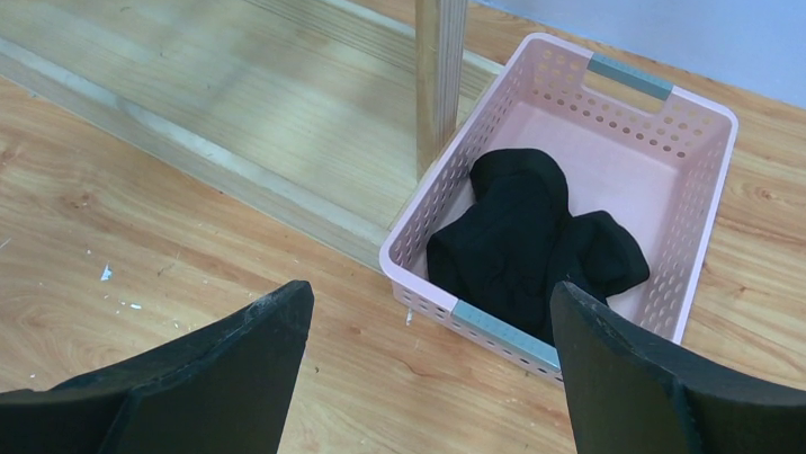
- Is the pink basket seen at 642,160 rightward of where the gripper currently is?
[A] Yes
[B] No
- A
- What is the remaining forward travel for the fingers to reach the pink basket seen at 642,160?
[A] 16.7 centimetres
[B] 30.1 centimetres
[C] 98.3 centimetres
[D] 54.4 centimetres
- B
